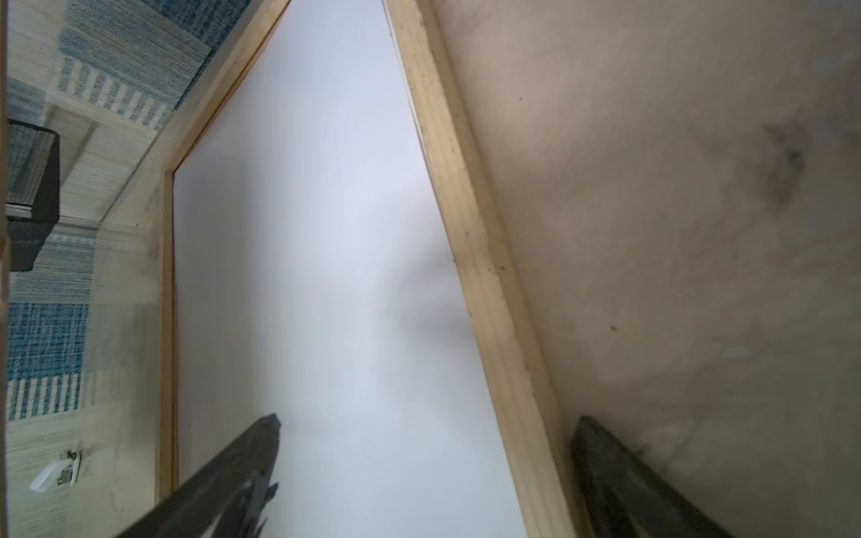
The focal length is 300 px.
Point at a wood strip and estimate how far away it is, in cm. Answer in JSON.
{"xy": [530, 421], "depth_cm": 9.0}
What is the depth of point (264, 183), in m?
0.221
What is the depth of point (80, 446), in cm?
53.1
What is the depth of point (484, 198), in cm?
11.6
